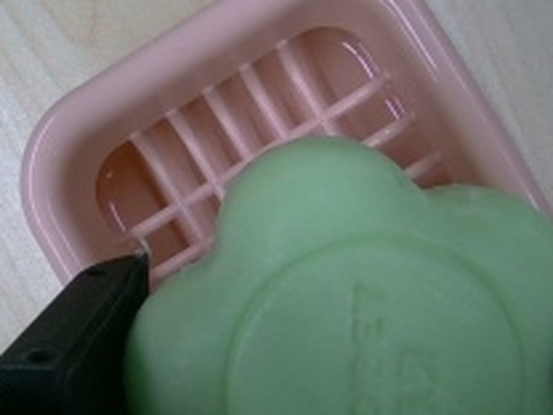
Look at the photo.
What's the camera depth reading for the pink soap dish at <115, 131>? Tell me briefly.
Depth: 4.3 inches.

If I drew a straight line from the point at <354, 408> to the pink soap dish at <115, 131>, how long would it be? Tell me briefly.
Roughly 2.7 inches in a straight line.

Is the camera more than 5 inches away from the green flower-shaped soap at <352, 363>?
No

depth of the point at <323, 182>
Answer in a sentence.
That's 2.8 inches.

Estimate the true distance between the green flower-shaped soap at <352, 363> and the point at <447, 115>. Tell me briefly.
Close to 2.3 inches.

